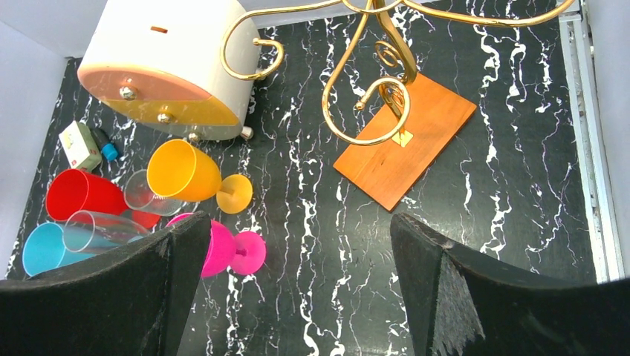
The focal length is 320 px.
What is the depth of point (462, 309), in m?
0.08
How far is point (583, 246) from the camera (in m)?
0.42
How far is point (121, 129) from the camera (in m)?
0.73
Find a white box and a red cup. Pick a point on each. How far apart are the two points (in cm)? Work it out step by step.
White box: pixel (84, 156), depth ≈ 68.6 cm
Red cup: pixel (75, 185), depth ≈ 52.5 cm
Gap in the image plane ≈ 11.9 cm
Depth gap = 68.6 - 52.5 = 16.1 cm
Straight-line distance = √(gap in the image plane² + depth gap²) = √(11.9² + 16.1²) = 20.0 cm
